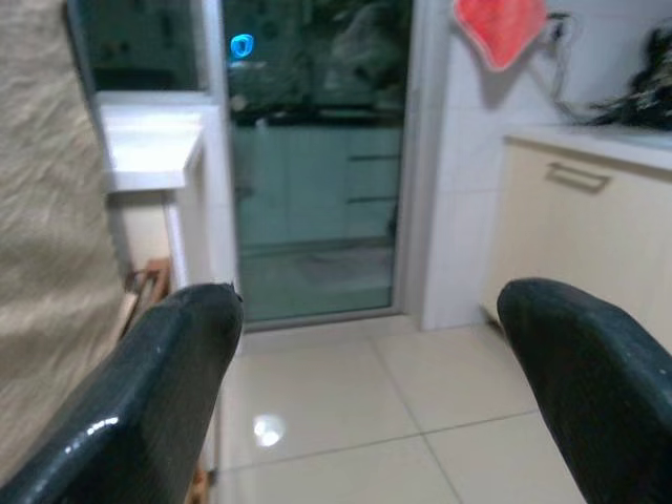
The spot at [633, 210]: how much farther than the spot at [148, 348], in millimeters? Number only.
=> 871
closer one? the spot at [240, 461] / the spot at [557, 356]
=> spot at [557, 356]
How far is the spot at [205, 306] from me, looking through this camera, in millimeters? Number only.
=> 82
